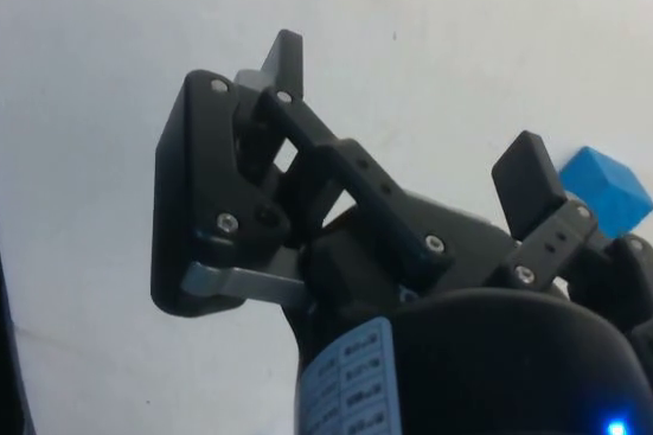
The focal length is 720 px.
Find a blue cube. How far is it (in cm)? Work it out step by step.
Position in the image: (596, 178)
Edges: (576, 154), (637, 223)
Apparent size = √((637 − 576)² + (223 − 154)²) = 92 px
Real size ≈ 6.9 cm
Depth = focal length × real size ÷ apparent size = 720 × 6.9 ÷ 92 = 54.0 cm
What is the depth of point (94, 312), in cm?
65.3
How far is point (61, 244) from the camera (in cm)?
60.3
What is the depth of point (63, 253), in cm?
60.8
